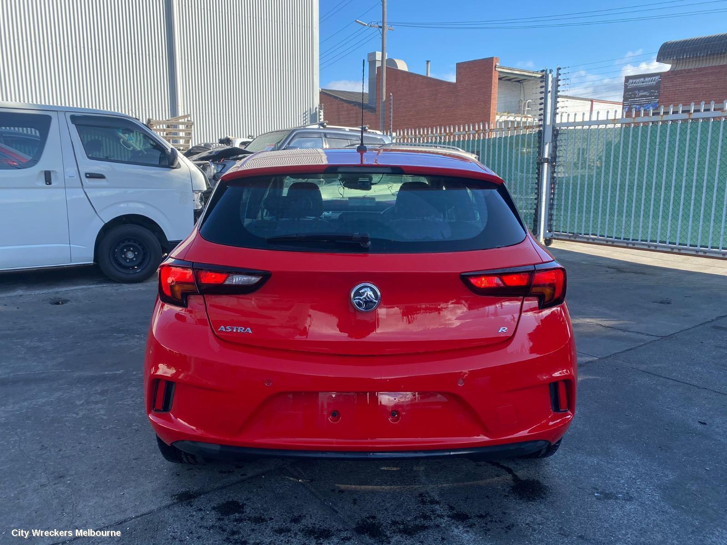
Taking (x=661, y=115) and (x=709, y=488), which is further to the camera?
(x=661, y=115)

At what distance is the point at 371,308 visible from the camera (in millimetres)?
2363

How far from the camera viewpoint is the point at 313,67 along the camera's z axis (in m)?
21.8

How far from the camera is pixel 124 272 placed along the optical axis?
7.30 meters

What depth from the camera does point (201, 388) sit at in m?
2.43

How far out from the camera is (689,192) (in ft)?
30.0

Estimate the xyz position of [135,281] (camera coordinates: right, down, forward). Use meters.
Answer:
(-2.79, 0.11, 7.39)

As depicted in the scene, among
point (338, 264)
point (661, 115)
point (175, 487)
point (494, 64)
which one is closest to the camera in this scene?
point (338, 264)

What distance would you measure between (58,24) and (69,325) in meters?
14.8

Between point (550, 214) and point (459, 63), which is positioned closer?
point (550, 214)

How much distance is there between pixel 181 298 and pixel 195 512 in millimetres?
1002

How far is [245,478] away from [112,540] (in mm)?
700

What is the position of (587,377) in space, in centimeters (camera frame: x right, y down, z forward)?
(167, 78, 451)

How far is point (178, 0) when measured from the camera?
18750 mm

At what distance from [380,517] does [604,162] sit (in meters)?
8.95

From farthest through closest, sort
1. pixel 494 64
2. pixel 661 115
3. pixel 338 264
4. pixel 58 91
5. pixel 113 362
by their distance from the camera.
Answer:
pixel 494 64 → pixel 58 91 → pixel 661 115 → pixel 113 362 → pixel 338 264

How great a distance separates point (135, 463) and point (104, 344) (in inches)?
86.6

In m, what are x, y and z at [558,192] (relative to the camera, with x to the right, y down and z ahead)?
(3.56, -1.46, 11.03)

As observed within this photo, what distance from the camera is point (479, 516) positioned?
2730 millimetres

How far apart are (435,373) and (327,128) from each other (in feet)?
35.9

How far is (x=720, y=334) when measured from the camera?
565 centimetres

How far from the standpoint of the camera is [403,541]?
99.8 inches

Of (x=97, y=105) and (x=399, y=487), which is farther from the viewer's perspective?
(x=97, y=105)
